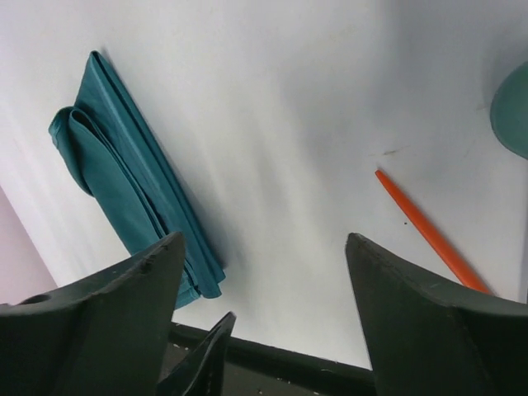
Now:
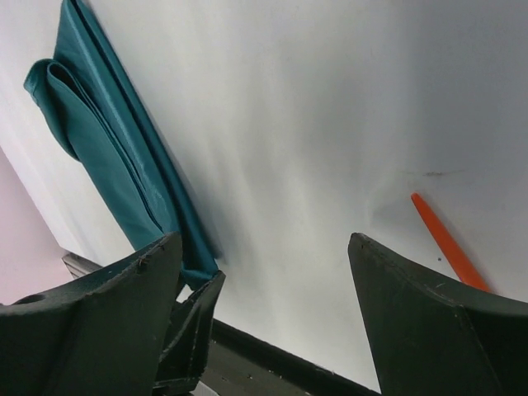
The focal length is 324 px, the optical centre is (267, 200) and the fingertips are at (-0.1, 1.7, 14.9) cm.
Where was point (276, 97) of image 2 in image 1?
[269, 113]
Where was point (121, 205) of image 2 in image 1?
[132, 233]
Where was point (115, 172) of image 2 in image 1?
[127, 202]
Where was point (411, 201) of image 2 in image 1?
[376, 178]
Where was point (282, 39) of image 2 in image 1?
[271, 64]
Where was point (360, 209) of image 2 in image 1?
[340, 194]
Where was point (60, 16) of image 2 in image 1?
[85, 70]
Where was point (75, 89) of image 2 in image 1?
[93, 131]
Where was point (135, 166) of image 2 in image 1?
[147, 194]
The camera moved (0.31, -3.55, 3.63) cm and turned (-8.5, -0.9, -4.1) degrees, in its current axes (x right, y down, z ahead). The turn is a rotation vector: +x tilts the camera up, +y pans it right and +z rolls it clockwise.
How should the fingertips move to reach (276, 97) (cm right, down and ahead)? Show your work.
In image 1: (269, 113)
Lens distortion: small
Without the rotation = (269, 113) rotated by (8.5, 0.9, 4.1) degrees = (283, 59)
Disparity in y = 59 - 97 = -38 px
Pixels from centre = 59 - 200 = -141 px
Depth = (focal length · move down - pixels from centre · move ahead) / disparity = (324 · (-3.55) - (-141) · 3.63) / (-38) = (-1150.2 - (-511.83)) / (-38) = -638.37 / (-38) = 16.8 cm
Right of the camera = (x - centre x) · depth / focal length = (276 - 267) · 16.8 / 324 = 0.5 cm
Down from the camera = (y - centre y) · depth / focal length = (97 - 200) · 16.8 / 324 = -5.3 cm
Offset = (right, down, depth) - fingertips = (0.5, -5.3, 16.8) - (-0.1, 1.7, 14.9) = (0.6, -7.0, 1.9) cm
Between the fingers? no
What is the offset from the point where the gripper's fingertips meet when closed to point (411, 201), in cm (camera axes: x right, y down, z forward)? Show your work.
In image 1: (376, 178)
Lens distortion: small
Without the rotation = (376, 178) rotated by (8.5, 0.9, 4.1) degrees = (387, 137)
Disparity in y = 137 - 201 = -64 px
Pixels from centre = 137 - 200 = -63 px
Depth = (focal length · move down - pixels from centre · move ahead) / disparity = (324 · (-3.55) - (-63) · 3.63) / (-64) = (-1150.2 - (-228.69)) / (-64) = -921.51 / (-64) = 14.4 cm
Right of the camera = (x - centre x) · depth / focal length = (411 - 267) · 14.4 / 324 = 6.4 cm
Down from the camera = (y - centre y) · depth / focal length = (201 - 200) · 14.4 / 324 = 0.0 cm
Offset = (right, down, depth) - fingertips = (6.4, 0.0, 14.4) - (-0.1, 1.7, 14.9) = (6.5, -1.7, -0.5) cm
Between the fingers? no
